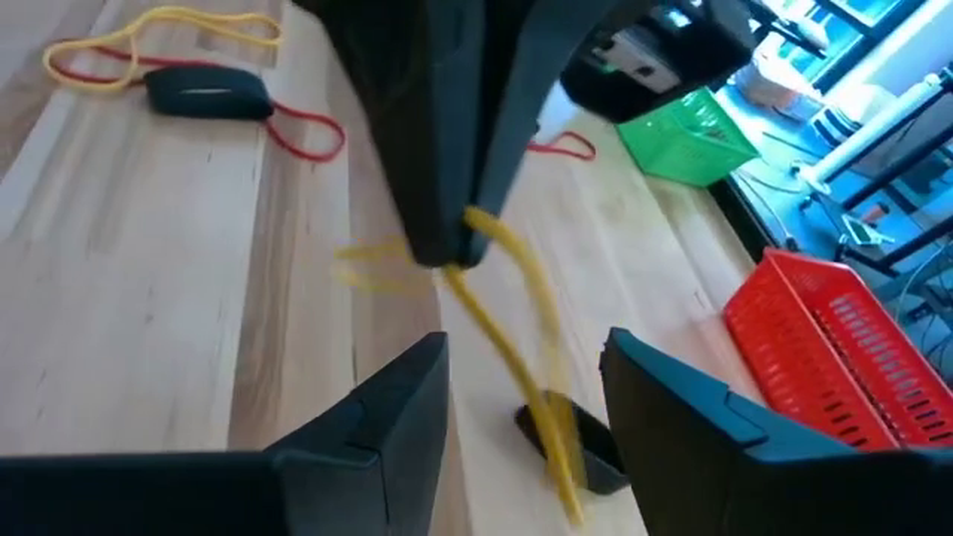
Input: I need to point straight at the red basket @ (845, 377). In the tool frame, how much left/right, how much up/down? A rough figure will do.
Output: Right 19 cm, down 10 cm.
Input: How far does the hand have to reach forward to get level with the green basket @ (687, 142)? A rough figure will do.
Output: 32 cm.
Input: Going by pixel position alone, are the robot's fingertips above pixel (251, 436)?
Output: Yes.
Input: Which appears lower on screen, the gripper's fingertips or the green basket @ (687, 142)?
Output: The gripper's fingertips.
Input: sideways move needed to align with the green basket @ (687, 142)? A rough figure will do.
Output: Right 16 cm.
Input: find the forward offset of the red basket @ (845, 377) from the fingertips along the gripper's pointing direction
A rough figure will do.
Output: 13 cm.
